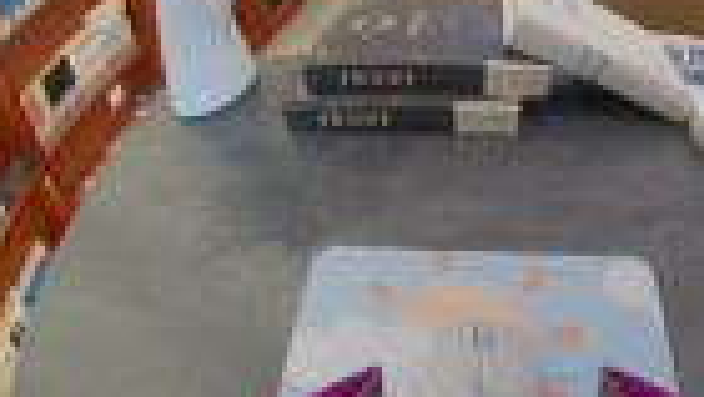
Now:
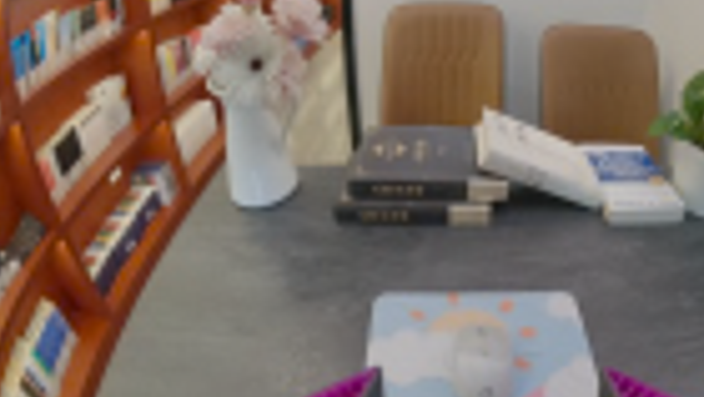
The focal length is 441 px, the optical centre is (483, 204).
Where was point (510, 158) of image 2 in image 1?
[553, 32]
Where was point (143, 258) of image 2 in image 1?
hidden
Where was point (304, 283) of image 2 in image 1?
[223, 226]
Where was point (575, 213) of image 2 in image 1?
[650, 126]
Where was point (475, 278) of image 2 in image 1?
[486, 225]
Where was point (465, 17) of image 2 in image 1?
out of view
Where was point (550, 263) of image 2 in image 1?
[613, 205]
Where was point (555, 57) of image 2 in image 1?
out of view
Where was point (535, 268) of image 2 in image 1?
[588, 212]
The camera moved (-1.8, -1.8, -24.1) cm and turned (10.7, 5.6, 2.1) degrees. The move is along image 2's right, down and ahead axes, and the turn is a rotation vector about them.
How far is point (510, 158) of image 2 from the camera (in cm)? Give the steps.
Same point in image 1: (553, 32)
Lens distortion: too large to triangulate
Depth ≈ 64.3 cm
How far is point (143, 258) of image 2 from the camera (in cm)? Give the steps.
Same point in image 1: hidden, so can't triangulate
Depth ≈ 143.1 cm
